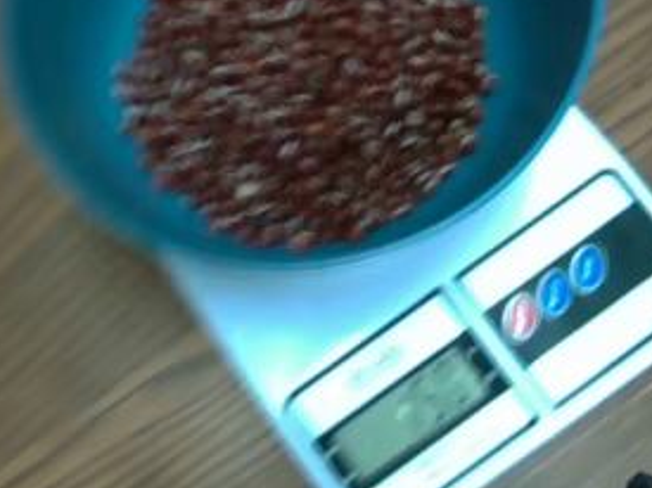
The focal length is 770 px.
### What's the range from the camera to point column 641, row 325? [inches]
10.8

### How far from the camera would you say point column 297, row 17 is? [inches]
10.2

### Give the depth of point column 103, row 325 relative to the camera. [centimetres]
29.5

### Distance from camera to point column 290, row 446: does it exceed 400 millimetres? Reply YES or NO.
NO

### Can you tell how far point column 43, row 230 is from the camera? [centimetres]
30.6

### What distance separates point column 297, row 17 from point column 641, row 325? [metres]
0.157

